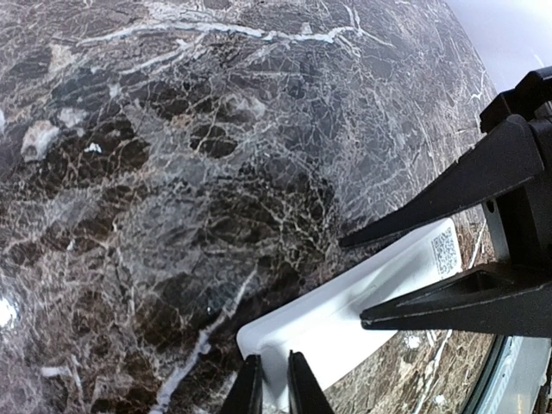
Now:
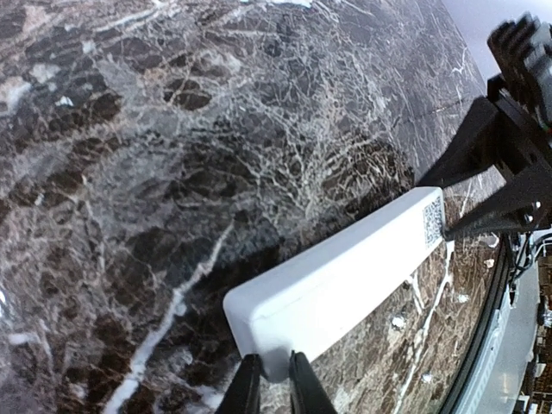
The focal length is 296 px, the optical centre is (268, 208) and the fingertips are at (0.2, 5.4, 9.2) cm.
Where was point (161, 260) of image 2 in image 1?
[188, 303]
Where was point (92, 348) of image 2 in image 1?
[121, 382]
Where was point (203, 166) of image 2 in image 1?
[229, 214]
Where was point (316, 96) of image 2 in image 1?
[338, 137]
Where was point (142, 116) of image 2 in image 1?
[170, 164]
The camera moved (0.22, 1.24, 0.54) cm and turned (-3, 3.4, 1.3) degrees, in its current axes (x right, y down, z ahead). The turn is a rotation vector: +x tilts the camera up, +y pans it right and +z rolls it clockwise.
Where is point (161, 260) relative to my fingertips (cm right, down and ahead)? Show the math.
Match in image 1: (188, 303)
Lens distortion: too large to triangulate
Estimated depth ≈ 9.6 cm
Right of the camera ≈ -3.7 cm
Down from the camera ≈ 1.8 cm
Offset = (right, down, depth) - fingertips = (-3.7, 1.8, 9.6) - (0.2, 5.4, 9.2) = (-3.9, -3.6, 0.4) cm
Is that point where the fingertips would close? no
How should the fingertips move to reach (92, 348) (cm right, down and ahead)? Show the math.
Match in image 1: (121, 382)
Lens distortion: too large to triangulate
Estimated depth ≈ 7.8 cm
Right of the camera ≈ -5.8 cm
Down from the camera ≈ 4.7 cm
Offset = (right, down, depth) - fingertips = (-5.8, 4.7, 7.8) - (0.2, 5.4, 9.2) = (-6.0, -0.7, -1.4) cm
Is that point where the fingertips would close? no
